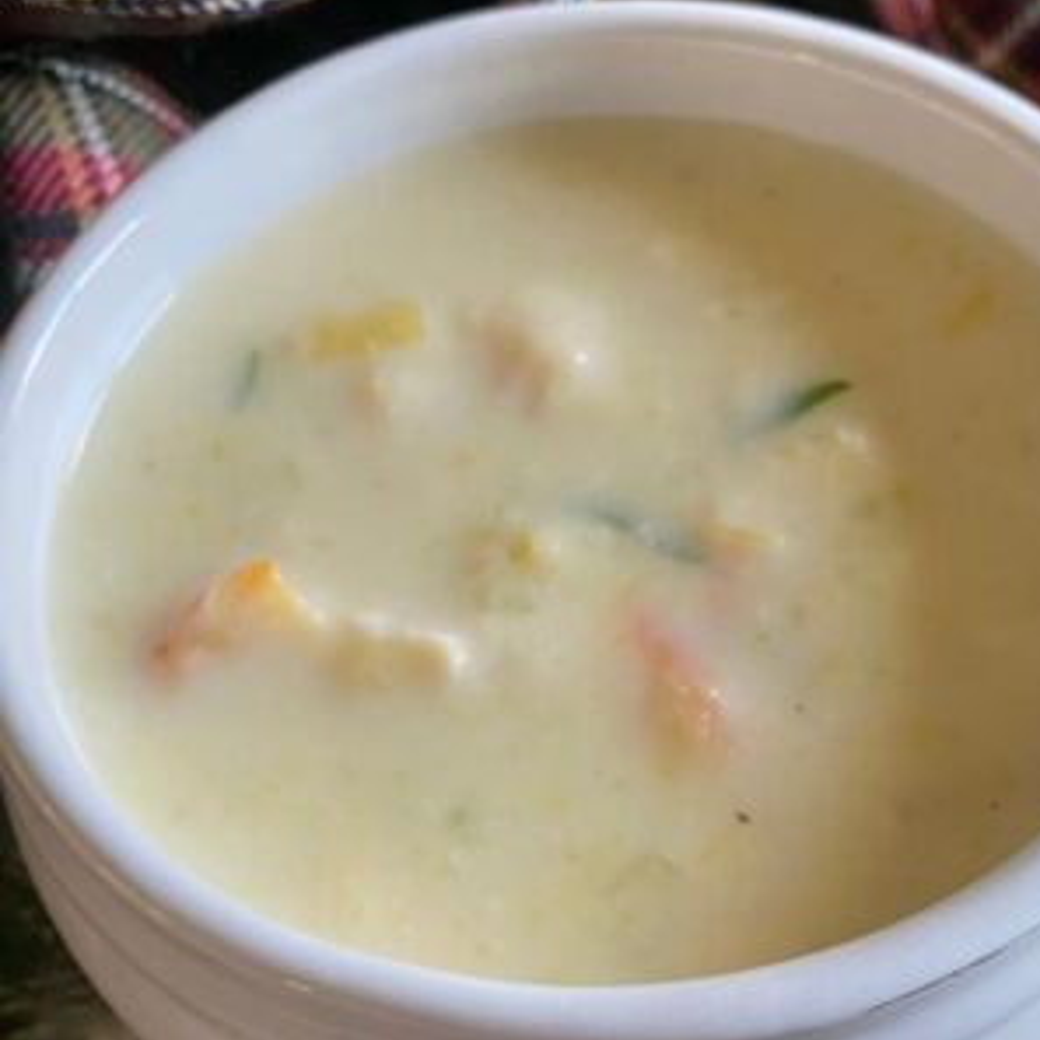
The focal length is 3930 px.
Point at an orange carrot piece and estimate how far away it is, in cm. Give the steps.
Pixel: (225, 614)
Endpoints: (148, 660), (285, 583)
Size in pixels = √((285 - 148)² + (660 - 583)²) = 157 px
Real size ≈ 1.5 cm
Depth = focal length × real size / size in pixels = 3930 × 1.5 / 157 = 37.5 cm
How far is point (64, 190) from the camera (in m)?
0.43
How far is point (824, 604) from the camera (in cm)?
38.5
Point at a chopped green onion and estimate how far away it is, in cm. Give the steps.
Pixel: (646, 530)
Endpoints: (576, 505), (705, 555)
Size in pixels = √((705 - 576)² + (555 - 505)²) = 138 px
Real size ≈ 1.4 cm
Depth = focal length × real size / size in pixels = 3930 × 1.4 / 138 = 39.9 cm
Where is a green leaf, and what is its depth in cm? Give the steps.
Pixel: (800, 404)
Endpoints: (751, 428), (845, 379)
Size in pixels = √((845 - 751)² + (428 - 379)²) = 106 px
Real size ≈ 1.1 cm
Depth = focal length × real size / size in pixels = 3930 × 1.1 / 106 = 40.8 cm
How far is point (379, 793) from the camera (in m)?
0.37
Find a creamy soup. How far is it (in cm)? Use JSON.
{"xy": [607, 562], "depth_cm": 38.7}
